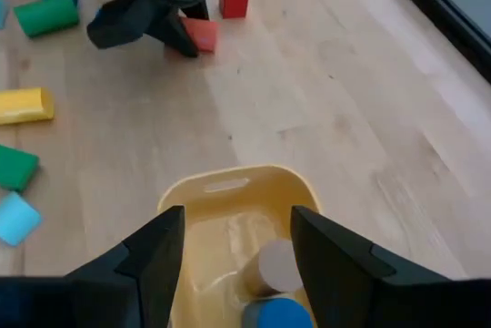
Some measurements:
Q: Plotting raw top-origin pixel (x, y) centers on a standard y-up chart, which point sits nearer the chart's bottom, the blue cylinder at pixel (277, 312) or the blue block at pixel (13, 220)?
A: the blue block
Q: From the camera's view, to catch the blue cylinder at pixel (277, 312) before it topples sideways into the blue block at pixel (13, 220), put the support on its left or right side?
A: left
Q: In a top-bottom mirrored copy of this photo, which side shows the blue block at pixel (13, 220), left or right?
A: left
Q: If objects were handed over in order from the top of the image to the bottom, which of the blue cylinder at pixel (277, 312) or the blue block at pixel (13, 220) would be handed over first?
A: the blue block
